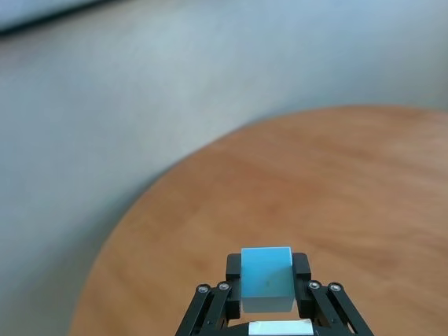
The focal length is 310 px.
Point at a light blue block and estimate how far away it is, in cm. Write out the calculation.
Location: (268, 291)
Edges: (268, 247), (268, 312)
Size in pixels = 312 - 247 = 65 px
Physical size: about 3.6 cm
Depth = focal length * physical size / size in pixels = 310 * 3.6 / 65 = 17.2 cm
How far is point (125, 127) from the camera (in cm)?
43.9
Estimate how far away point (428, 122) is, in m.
0.448
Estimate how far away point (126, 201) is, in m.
0.495
